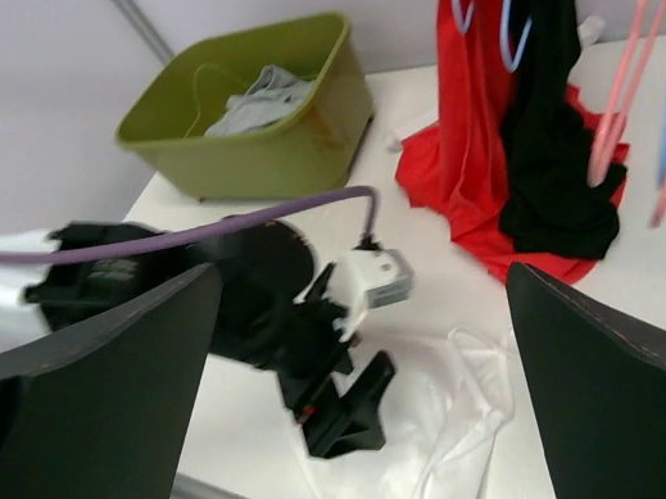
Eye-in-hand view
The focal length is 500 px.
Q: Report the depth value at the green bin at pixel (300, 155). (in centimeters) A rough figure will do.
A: 68 cm
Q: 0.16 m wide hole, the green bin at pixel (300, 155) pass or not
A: nope
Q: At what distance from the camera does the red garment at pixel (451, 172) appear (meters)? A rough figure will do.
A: 0.55 m
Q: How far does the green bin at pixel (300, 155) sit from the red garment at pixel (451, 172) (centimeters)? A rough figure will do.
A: 22 cm
